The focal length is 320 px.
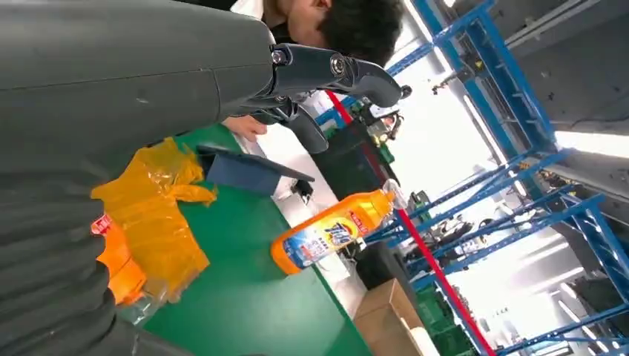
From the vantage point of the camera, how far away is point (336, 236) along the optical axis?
2.017 ft

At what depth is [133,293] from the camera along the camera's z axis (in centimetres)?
32.1

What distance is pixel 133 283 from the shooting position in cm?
32.1

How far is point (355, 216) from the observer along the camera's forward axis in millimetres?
596
